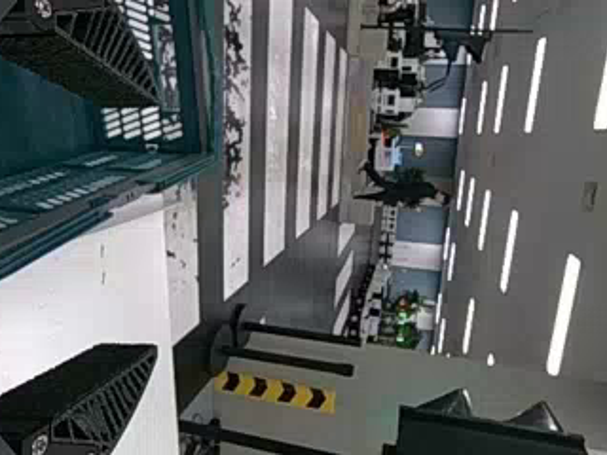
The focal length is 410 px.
For this image, is the crate wall @ (x=196, y=103) less than 0.85 ft away from the camera? Answer yes or no.
no

For this image, is pixel (x=442, y=175) less than 95 ft away from the camera? Answer yes or no.
yes

For this image, is pixel (x=179, y=302) less than 10 ft away from the camera? Answer yes or no.
yes

For this image, is pixel (x=404, y=61) less than 17 ft away from the camera? Answer yes or no.
no

For this image, is pixel (x=587, y=67) less than 24 ft away from the camera? Answer yes or no.
yes

For this image, is pixel (x=329, y=349) less than 4 ft away from the camera? Answer yes or no.
no

Range to pixel (x=312, y=423)? [feet] Tell me briefly.
About 8.4 ft from the camera.

